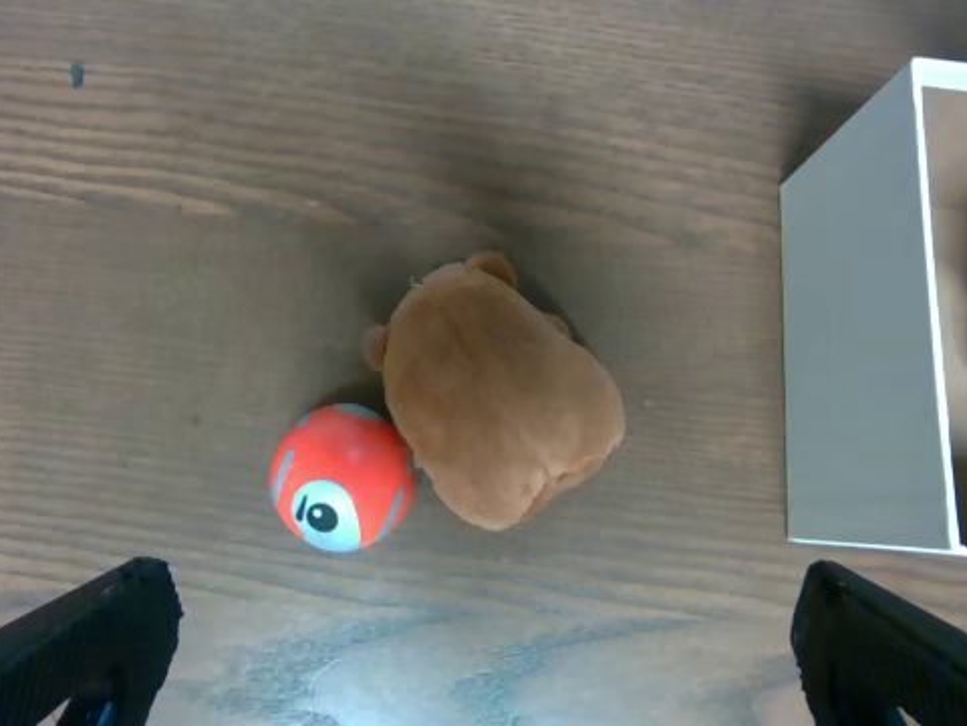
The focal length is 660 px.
Approaching the orange ball to sweep it over to the brown plush toy: come at it from the right or left, in camera terms?
left
From the camera's view, a person staring at the brown plush toy hears 'look at the orange ball'. Which way do they turn, right or left?
left
